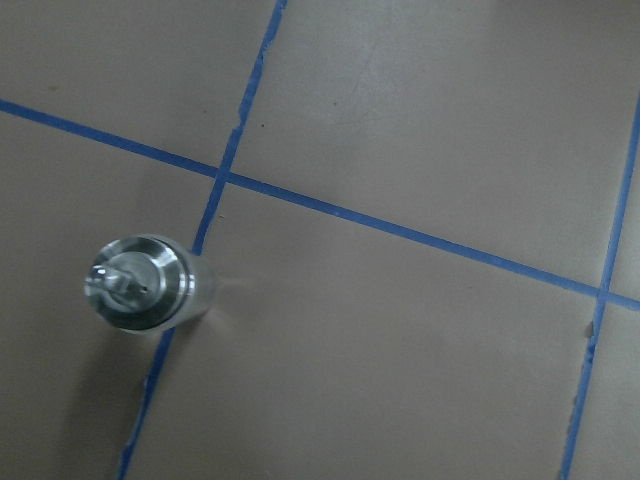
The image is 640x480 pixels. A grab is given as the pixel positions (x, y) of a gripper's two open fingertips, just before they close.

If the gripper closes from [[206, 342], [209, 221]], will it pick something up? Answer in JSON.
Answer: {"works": false, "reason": "misses"}

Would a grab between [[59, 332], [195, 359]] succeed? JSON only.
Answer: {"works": false, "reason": "slips"}

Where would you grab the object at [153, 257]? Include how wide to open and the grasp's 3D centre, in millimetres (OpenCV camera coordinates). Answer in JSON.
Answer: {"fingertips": [[141, 347], [148, 219]], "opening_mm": 76, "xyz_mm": [-106, 27, 279]}

